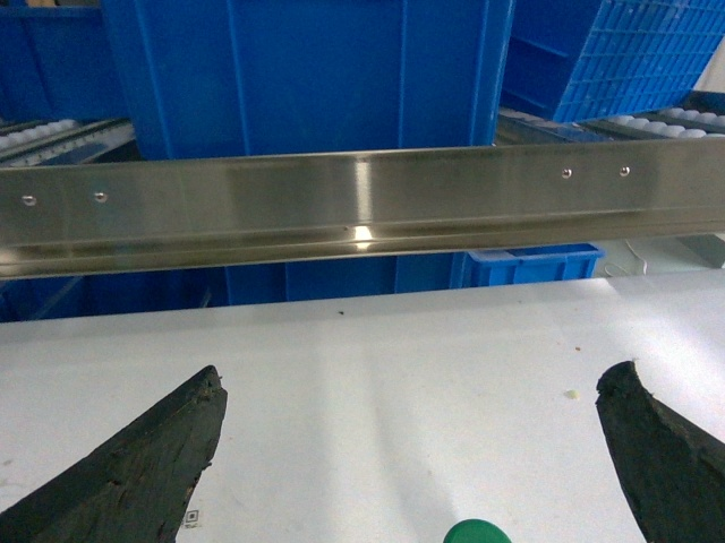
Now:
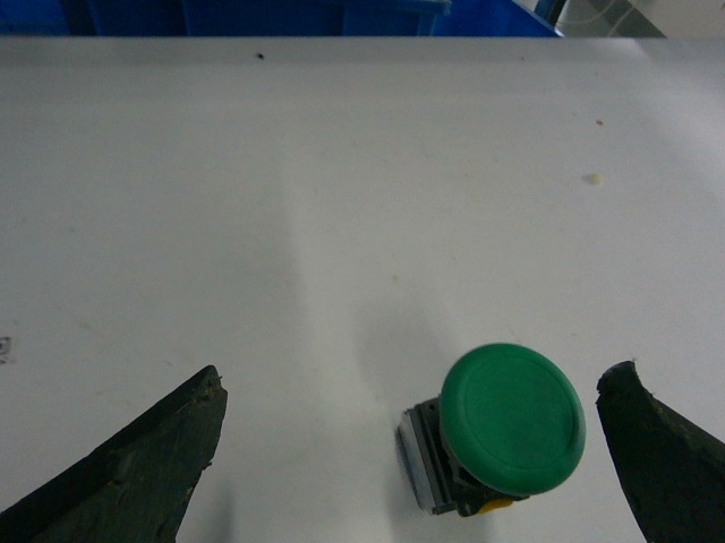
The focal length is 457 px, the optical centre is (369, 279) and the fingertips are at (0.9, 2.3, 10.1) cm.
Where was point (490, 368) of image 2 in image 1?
[468, 533]
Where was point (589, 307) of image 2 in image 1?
[568, 494]
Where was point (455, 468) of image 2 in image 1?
out of view
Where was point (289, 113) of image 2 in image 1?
[359, 354]
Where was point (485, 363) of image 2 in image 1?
[465, 531]
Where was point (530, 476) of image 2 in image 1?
out of view
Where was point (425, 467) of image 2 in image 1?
out of view
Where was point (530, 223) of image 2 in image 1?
[525, 430]
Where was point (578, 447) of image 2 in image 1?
out of view
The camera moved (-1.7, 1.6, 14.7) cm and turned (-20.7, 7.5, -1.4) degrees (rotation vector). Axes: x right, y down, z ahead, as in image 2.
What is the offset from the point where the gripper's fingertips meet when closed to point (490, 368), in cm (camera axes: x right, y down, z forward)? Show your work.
Same point in image 1: (468, 533)
Lens distortion: small
Without the rotation = (468, 533) rotated by (20.7, -7.5, 1.4) degrees = (395, 345)
Shift in x = 395 - 490 = -95 px
Pixels from centre = 395 - 369 = 26 px
Depth = (focal length · move right - pixels from centre · move ahead) / shift = (457 · (-1.7) - 26 · 14.7) / (-95) = (-776.9 - 382.2) / (-95) = -1159.1 / (-95) = 12.2 cm
Right of the camera = (x - centre x) · depth / focal length = (490 - 369) · 12.2 / 457 = 3.2 cm
Down from the camera = (y - centre y) · depth / focal length = (368 - 279) · 12.2 / 457 = 2.4 cm
Offset = (right, down, depth) - fingertips = (3.2, 2.4, 12.2) - (0.9, 2.3, 10.1) = (2.3, 0.1, 2.1) cm
Would the fingertips close on that exact spot? no
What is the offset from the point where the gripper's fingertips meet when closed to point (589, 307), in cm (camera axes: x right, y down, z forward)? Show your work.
Same point in image 1: (568, 494)
Lens distortion: small
Without the rotation = (568, 494) rotated by (20.7, -7.5, 1.4) degrees = (483, 313)
Shift in x = 483 - 589 = -106 px
Pixels from centre = 483 - 369 = 114 px
Depth = (focal length · move right - pixels from centre · move ahead) / shift = (457 · (-1.7) - 114 · 14.7) / (-106) = (-776.9 - 1675.8) / (-106) = -2452.7 / (-106) = 23.1 cm
Right of the camera = (x - centre x) · depth / focal length = (589 - 369) · 23.1 / 457 = 11.1 cm
Down from the camera = (y - centre y) · depth / focal length = (307 - 279) · 23.1 / 457 = 1.4 cm
Offset = (right, down, depth) - fingertips = (11.1, 1.4, 23.1) - (0.9, 2.3, 10.1) = (10.2, -0.9, 13.0) cm
Would the fingertips close on that exact spot? no
